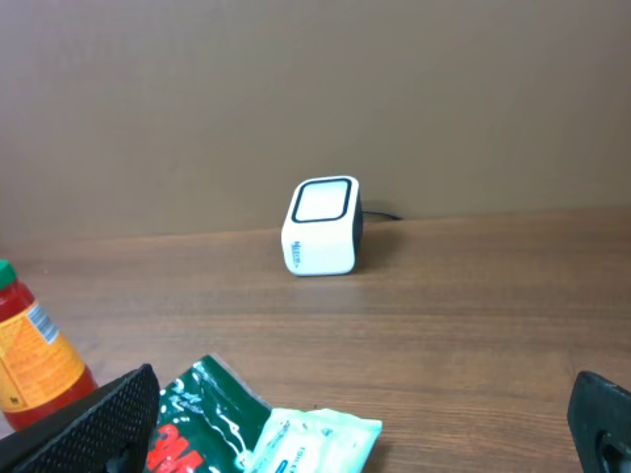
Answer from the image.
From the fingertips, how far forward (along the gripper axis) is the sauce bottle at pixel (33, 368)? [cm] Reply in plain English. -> The forward offset of the sauce bottle at pixel (33, 368) from the gripper's fingertips along the gripper's pointing direction is 17.0cm.
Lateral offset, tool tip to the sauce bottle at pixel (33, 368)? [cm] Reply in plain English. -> Lining my fingers up with the sauce bottle at pixel (33, 368) takes a sideways move of 24.6cm left.
